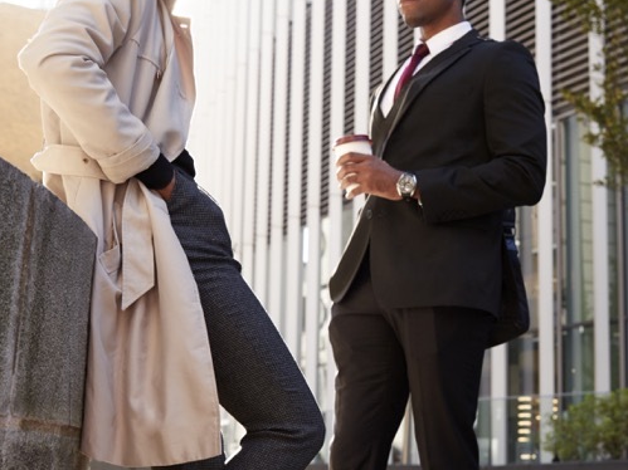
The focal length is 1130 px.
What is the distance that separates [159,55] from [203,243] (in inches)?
17.0

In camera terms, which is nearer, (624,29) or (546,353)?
(624,29)

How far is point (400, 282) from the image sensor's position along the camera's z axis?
9.99ft

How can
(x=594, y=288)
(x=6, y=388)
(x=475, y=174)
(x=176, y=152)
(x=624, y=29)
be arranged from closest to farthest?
(x=6, y=388)
(x=176, y=152)
(x=475, y=174)
(x=624, y=29)
(x=594, y=288)

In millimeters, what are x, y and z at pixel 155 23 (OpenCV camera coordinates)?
(-334, -452, 2550)

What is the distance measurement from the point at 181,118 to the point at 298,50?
2722 cm

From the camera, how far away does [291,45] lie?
30254 millimetres

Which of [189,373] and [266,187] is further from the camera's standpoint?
[266,187]

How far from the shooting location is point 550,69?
17963mm

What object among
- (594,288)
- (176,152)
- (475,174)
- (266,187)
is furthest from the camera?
(266,187)

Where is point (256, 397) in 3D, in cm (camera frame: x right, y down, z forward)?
(-12, 34, 240)

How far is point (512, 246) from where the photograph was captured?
10.4 ft

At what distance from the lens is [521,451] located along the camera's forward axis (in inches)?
544

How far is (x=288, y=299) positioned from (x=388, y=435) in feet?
84.9

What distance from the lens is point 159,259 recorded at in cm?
228

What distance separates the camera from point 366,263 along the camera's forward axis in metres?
3.24

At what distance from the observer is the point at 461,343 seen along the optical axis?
3.03 metres

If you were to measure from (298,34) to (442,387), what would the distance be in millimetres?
27230

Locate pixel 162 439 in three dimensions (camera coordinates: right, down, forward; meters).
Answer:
(-0.28, 0.39, 2.17)

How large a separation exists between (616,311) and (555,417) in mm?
3407

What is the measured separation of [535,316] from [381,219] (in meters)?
15.1

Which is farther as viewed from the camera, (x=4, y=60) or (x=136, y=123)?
(x=4, y=60)

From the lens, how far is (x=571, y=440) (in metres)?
12.8
